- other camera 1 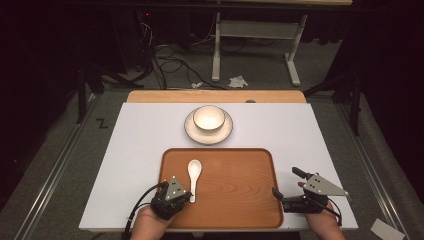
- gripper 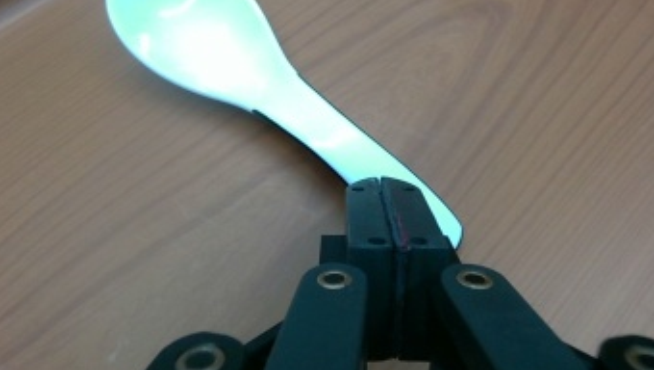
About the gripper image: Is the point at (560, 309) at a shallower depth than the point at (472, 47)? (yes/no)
yes
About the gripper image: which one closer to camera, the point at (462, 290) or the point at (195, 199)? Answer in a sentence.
Out of the point at (462, 290) and the point at (195, 199), closest to the camera is the point at (462, 290).
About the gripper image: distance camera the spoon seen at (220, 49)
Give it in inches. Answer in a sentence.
Relative to the camera, the spoon seen at (220, 49) sits at a depth of 6.6 inches.
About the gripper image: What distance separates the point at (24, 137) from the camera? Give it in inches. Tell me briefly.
The depth of the point at (24, 137) is 6.3 inches.
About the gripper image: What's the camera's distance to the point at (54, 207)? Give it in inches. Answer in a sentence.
The range from the camera to the point at (54, 207) is 5.8 inches.
